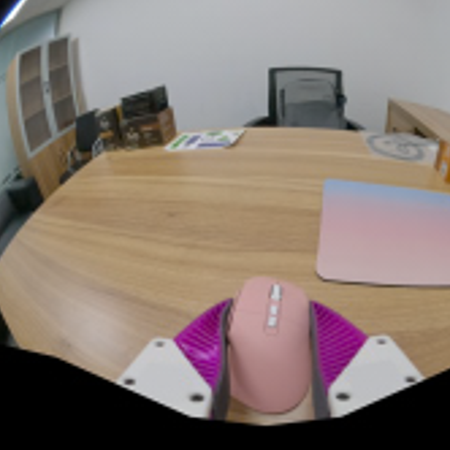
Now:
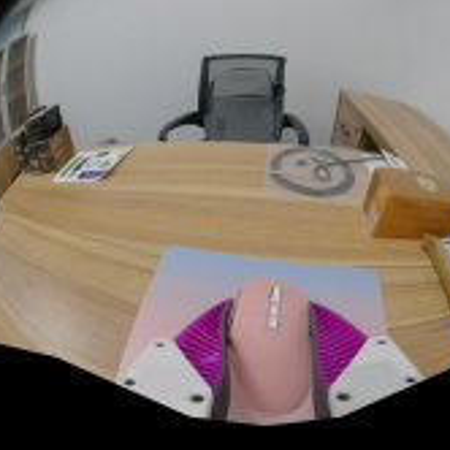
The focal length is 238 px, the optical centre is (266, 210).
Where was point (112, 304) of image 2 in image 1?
[293, 213]
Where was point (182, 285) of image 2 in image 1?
[347, 198]
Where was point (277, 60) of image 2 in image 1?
[335, 73]
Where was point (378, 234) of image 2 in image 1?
[448, 180]
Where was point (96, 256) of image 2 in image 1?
[259, 188]
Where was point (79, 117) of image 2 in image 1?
hidden
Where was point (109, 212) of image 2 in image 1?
[255, 164]
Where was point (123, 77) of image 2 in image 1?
[183, 85]
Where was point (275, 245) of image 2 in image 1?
[393, 181]
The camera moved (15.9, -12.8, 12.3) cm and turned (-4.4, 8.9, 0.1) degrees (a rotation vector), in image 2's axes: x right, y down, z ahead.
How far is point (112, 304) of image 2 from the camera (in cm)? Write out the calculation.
In image 1: (293, 213)
Lens distortion: too large to triangulate
Depth: about 20.9 cm
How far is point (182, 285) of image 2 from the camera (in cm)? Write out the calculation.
In image 1: (347, 198)
Lens distortion: too large to triangulate
Depth: about 23.8 cm
